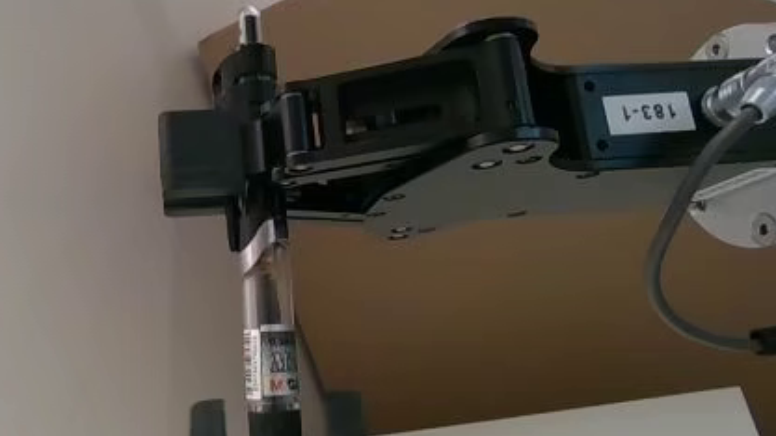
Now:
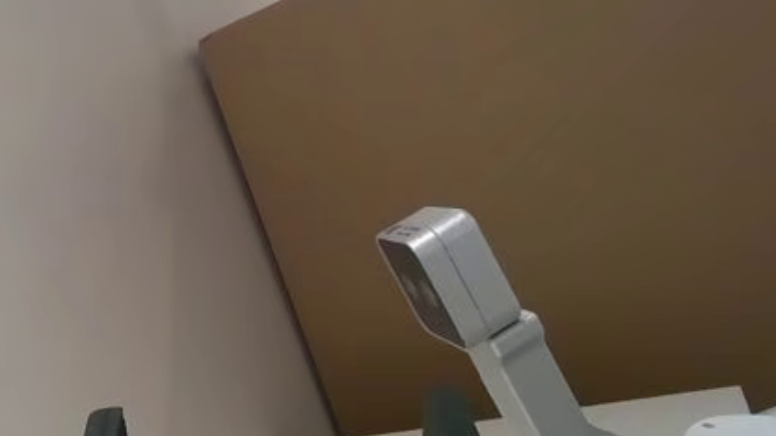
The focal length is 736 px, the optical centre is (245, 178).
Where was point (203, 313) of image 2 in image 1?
[203, 315]
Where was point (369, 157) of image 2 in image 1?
hidden
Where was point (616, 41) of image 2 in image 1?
[616, 42]
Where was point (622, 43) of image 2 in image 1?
[621, 44]
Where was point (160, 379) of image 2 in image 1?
[161, 381]
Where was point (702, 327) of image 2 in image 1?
[703, 327]
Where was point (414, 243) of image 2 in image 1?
moved
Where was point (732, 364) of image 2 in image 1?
[733, 364]
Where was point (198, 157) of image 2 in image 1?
hidden
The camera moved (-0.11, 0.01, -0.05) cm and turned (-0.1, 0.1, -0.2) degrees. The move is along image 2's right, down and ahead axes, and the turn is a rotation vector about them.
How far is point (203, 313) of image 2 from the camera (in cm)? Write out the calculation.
Same point in image 1: (203, 315)
Lens distortion: small
Corrected for the turn = (203, 315) rotated by (0.1, -0.1, 0.2) degrees = (201, 314)
Disparity in x = 201 - 203 = -2 px, too small to triangulate
Depth by eye: about 83.1 cm
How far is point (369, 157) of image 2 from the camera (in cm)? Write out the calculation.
Same point in image 1: hidden, so can't triangulate
Depth by eye: about 85.1 cm
